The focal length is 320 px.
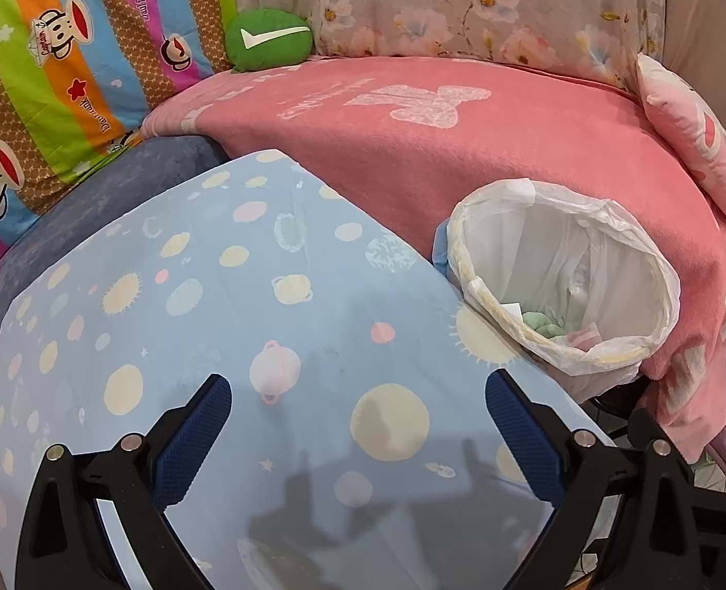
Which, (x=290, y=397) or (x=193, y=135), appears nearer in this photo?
(x=290, y=397)

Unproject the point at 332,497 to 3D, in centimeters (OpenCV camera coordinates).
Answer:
(-1.8, 12.6, 16.8)

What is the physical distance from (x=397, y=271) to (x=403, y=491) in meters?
0.182

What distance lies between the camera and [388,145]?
421 millimetres

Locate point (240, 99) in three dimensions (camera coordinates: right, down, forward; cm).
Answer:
(-30.7, -48.9, 64.5)

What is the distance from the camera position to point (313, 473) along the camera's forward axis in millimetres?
179

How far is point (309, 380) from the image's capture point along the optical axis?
22.3cm

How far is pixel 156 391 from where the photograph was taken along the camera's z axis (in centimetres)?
22.0

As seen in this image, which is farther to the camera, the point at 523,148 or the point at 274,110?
the point at 274,110

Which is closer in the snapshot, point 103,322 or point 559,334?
point 103,322

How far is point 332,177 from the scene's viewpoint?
51.4 centimetres

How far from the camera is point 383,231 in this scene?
321 mm

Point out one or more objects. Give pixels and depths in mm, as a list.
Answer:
- bin [568,275]: 371 mm
- blue planet-print tablecloth [198,307]: 276 mm

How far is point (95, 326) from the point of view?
0.269 metres

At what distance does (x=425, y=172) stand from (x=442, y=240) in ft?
0.491

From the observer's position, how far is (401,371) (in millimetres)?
221

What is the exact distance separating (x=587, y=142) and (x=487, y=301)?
0.375 meters

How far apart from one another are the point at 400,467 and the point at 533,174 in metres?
0.353
